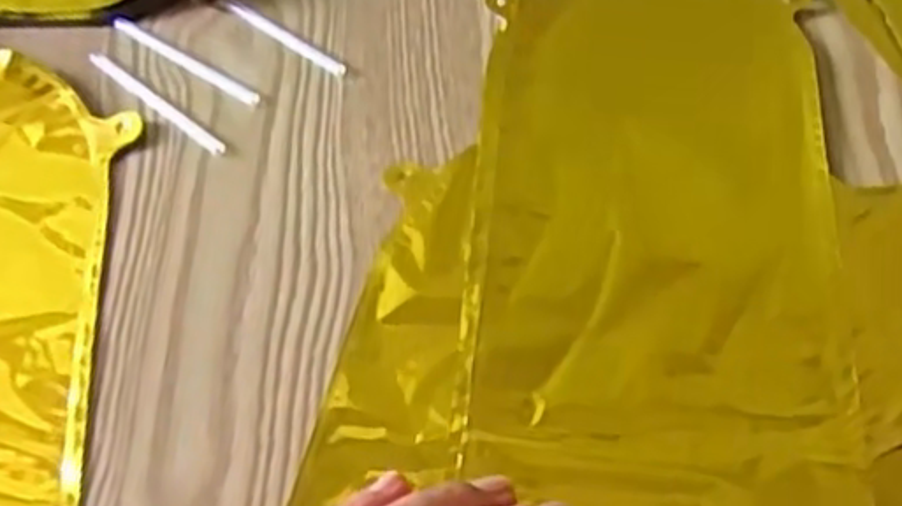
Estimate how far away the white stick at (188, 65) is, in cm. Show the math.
Opposite edges: (114, 20), (259, 102)
Real size: about 6.9 cm
Size in pixels = sqrt((259 - 114)^2 + (102 - 20)^2) = 167 px
Focal length: about 1100 px
Depth = focal length * real size / size in pixels = 1100 * 6.9 / 167 = 45.4 cm
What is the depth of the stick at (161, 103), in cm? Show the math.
Opposite edges: (89, 54), (225, 153)
Real size: about 6.7 cm
Size in pixels = sqrt((225 - 89)^2 + (153 - 54)^2) = 168 px
Depth = focal length * real size / size in pixels = 1100 * 6.7 / 168 = 43.9 cm
